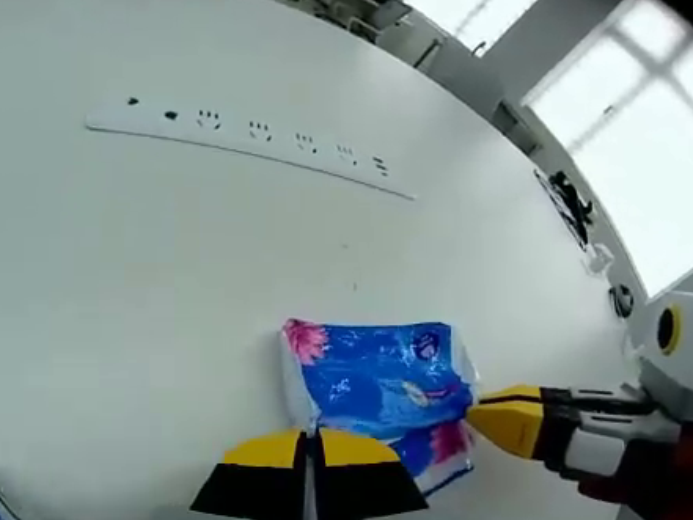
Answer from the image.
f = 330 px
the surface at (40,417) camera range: 0.078 m
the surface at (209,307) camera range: 0.153 m
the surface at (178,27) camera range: 0.293 m
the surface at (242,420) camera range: 0.132 m
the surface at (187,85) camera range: 0.238 m
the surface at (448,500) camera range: 0.158 m
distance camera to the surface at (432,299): 0.260 m
